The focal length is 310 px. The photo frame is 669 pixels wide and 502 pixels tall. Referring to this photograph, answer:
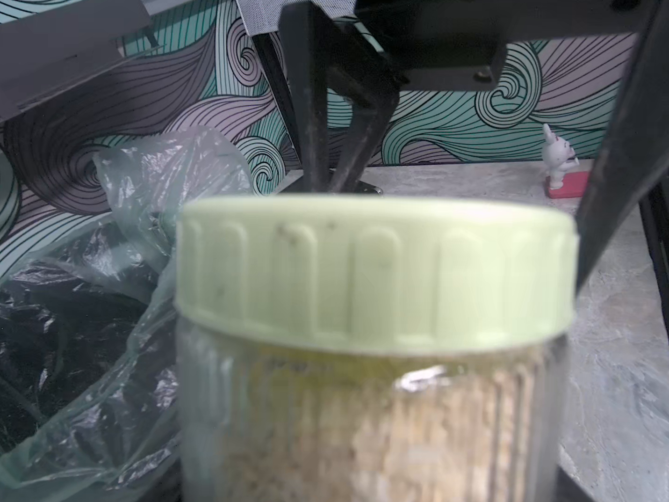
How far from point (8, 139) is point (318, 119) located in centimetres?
51.2

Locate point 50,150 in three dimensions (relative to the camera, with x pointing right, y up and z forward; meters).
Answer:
(-0.386, 0.129, 0.465)

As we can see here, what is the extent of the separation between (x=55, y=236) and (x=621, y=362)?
2.376 feet

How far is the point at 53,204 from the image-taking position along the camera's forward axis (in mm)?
475

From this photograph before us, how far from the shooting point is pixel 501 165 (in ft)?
1.897

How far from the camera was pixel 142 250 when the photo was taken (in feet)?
0.945

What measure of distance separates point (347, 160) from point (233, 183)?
0.146 m

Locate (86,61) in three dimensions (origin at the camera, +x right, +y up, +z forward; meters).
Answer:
(-0.265, 0.191, 0.365)

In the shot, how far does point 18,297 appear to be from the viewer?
0.880 ft

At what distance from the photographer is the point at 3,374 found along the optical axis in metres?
0.251

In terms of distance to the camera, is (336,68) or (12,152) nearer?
(336,68)

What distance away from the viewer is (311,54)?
4.55 inches

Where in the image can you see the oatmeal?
(374, 458)

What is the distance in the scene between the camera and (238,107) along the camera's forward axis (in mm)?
712

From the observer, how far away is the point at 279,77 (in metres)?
0.764

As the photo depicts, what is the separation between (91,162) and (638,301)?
2.461 ft

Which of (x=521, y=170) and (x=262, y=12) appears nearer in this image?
(x=521, y=170)

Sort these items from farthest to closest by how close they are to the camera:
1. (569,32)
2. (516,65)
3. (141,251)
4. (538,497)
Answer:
(516,65), (141,251), (569,32), (538,497)
